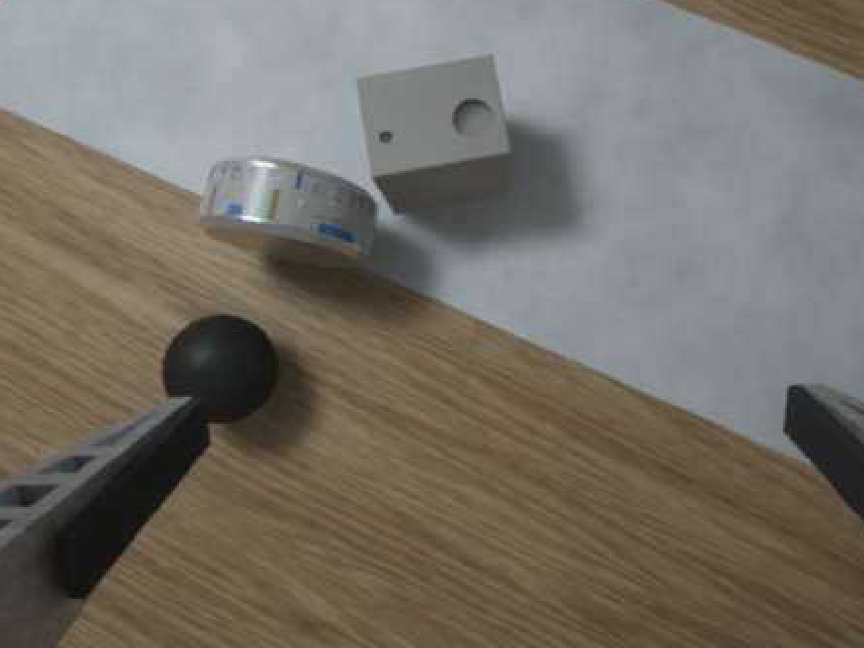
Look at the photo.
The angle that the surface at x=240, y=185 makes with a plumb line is 74 deg.
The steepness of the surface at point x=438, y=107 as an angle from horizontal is 0 deg.
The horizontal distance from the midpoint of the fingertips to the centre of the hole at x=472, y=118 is 0.138 m.
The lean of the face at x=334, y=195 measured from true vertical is 46 deg.
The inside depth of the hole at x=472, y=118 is 0.006 m.
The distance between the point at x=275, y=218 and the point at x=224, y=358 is 0.076 m.
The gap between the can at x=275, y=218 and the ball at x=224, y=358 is 0.037 m.
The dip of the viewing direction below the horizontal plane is 81 deg.
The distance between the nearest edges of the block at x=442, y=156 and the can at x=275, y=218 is 0.005 m.
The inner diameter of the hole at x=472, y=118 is 0.020 m.
